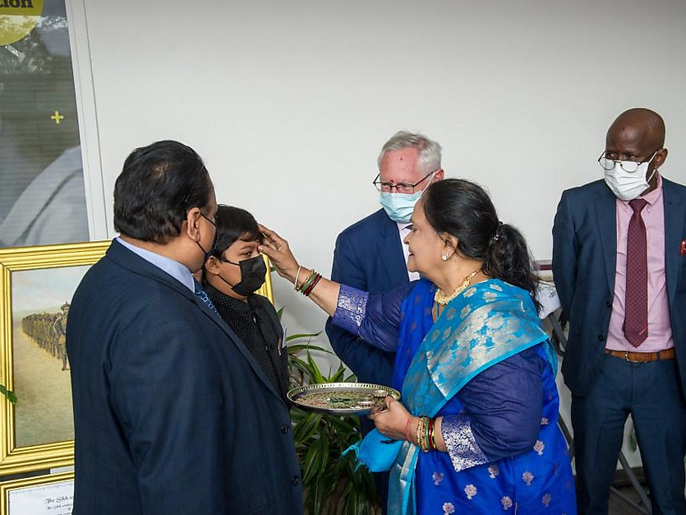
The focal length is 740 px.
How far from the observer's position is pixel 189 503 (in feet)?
4.30

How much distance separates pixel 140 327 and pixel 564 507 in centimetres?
122

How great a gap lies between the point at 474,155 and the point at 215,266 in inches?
77.1

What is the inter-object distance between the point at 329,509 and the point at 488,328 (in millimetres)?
1586

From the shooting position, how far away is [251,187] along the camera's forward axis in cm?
334

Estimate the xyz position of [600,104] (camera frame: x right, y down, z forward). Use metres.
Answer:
(1.34, -0.79, 3.80)

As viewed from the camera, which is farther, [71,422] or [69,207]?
[69,207]

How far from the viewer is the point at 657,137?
2.71 m

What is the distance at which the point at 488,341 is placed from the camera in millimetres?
1755

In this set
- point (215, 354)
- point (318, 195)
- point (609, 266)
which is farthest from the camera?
point (318, 195)

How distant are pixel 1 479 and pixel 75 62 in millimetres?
1671

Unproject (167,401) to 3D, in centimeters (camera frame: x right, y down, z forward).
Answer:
(-31, 25, 129)

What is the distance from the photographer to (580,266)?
2884mm

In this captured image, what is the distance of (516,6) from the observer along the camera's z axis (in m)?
3.64

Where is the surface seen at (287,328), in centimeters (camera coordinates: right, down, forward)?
(-26, 33, 344)

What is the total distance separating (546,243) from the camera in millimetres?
3778

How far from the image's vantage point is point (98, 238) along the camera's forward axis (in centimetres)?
316

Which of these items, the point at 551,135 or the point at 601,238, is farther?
the point at 551,135

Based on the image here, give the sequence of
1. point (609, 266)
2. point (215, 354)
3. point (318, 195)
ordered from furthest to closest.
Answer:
point (318, 195)
point (609, 266)
point (215, 354)

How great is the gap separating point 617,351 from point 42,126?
2484 mm

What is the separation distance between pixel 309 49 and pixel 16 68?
4.04 feet

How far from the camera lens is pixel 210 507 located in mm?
1336

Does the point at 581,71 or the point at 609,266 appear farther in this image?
the point at 581,71
